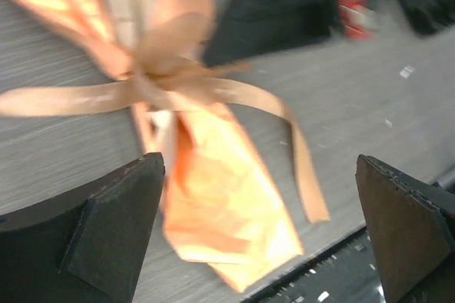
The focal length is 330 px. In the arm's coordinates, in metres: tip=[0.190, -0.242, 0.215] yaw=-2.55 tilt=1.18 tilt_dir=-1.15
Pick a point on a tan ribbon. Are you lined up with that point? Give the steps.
Tan ribbon: at (170, 82)
Going straight down, the gripper lands at: (195, 188)
Offset right in the picture: about -0.027 m
Offset up in the picture: about 0.094 m
Picture right, in the arm's axes = (cos(yaw), sin(yaw)) = (cos(-2.55), sin(-2.55)) = (-0.830, -0.558)
Picture up, in the arm's axes = (-sin(yaw), cos(yaw)) = (0.558, -0.830)
Move = offset right * picture right + offset up * picture up = -0.027 * (-0.830, -0.558) + 0.094 * (0.558, -0.830) = (0.075, -0.063) m
New position = tip + move = (0.190, -0.242) + (0.075, -0.063) = (0.265, -0.305) m
Distance to move = sqrt(0.075^2 + (-0.063)^2) = 0.098 m
Lined up (within 0.02 m)? 0.098 >= 0.02, so no
